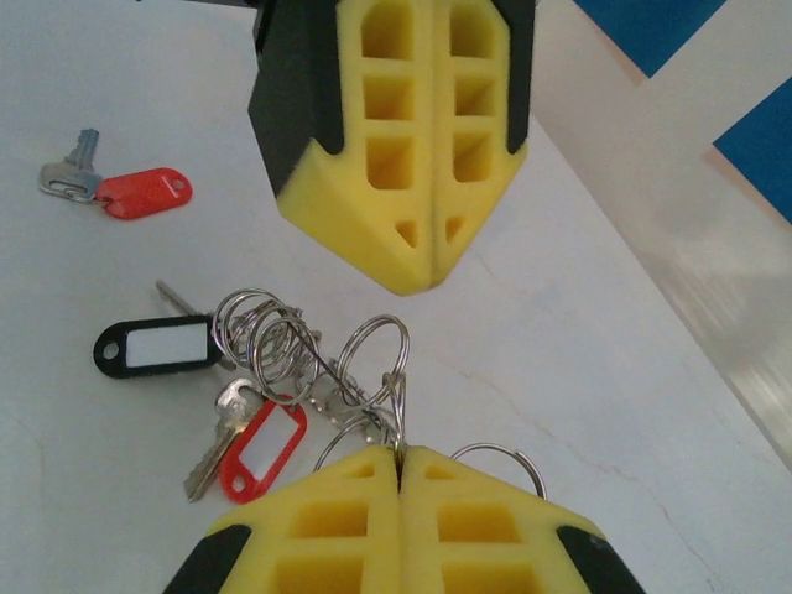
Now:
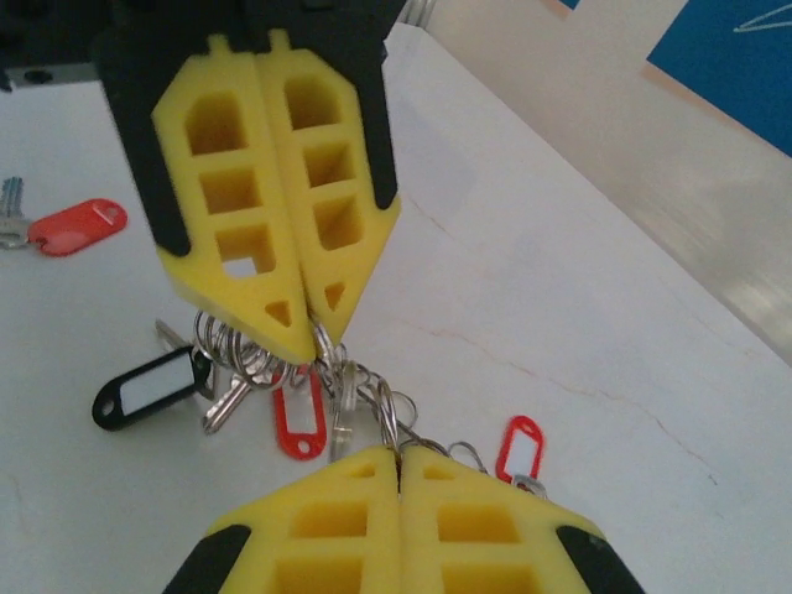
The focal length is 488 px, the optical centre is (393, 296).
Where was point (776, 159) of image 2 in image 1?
out of view
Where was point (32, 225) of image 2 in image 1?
[101, 183]
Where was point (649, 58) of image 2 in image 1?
[714, 143]
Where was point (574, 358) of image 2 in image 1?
[590, 423]
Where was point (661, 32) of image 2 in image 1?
[730, 117]
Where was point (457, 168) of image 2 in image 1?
[506, 206]
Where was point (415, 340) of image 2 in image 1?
[443, 375]
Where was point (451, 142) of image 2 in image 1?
hidden
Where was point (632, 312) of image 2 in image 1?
[650, 387]
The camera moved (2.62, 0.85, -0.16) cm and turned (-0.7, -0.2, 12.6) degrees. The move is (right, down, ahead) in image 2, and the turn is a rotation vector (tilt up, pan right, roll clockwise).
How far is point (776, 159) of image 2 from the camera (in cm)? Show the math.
Same point in image 1: out of view, so can't triangulate
Depth ~ 46.0 cm
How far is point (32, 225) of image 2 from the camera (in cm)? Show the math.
Same point in image 1: (101, 183)
Lens distortion: small
With the camera's turn undone = (101, 183) rotated by (0.7, 0.2, -12.6) degrees = (84, 243)
Shift in x = 84 - 32 = 52 px
Pixels from centre = 84 - 393 = -309 px
Depth = (focal length * move right - pixels from centre * move ahead) / shift = (488 * 2.62 - (-309) * (-0.16)) / 52 = (1278.56 - 49.44) / 52 = 1229.12 / 52 = 23.6 cm
